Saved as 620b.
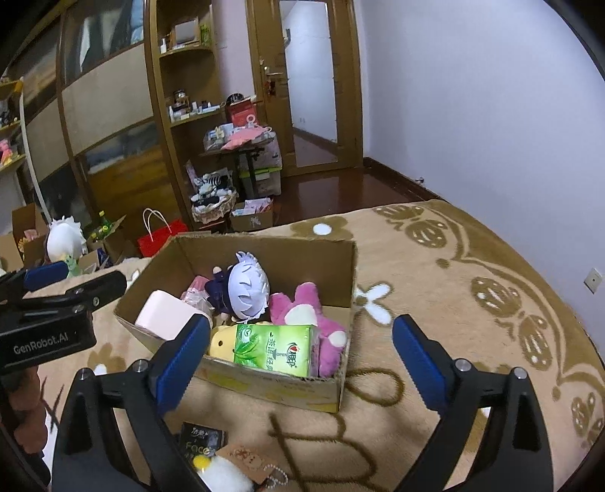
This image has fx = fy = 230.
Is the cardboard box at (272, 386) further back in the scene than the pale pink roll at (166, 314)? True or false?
false
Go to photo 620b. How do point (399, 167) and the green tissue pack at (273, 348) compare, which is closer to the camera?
the green tissue pack at (273, 348)
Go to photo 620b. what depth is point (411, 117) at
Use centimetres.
132 centimetres
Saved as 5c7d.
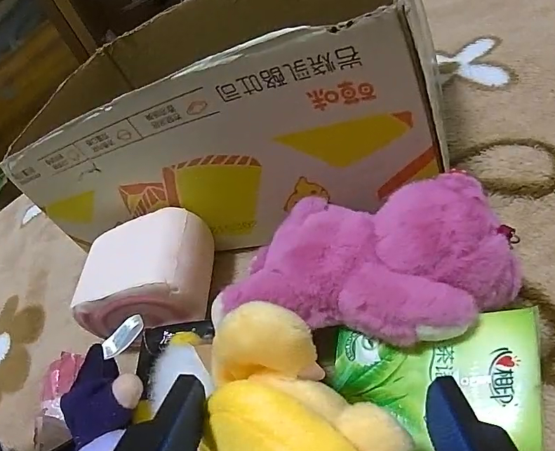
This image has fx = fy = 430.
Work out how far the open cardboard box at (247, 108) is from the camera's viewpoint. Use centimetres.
16 centimetres
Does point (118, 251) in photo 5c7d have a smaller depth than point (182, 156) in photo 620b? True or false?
true
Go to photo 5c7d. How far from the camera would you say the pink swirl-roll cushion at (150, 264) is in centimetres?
20 centimetres
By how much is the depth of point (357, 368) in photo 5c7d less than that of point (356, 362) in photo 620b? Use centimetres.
9 centimetres
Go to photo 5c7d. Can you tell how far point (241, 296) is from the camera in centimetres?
16 centimetres
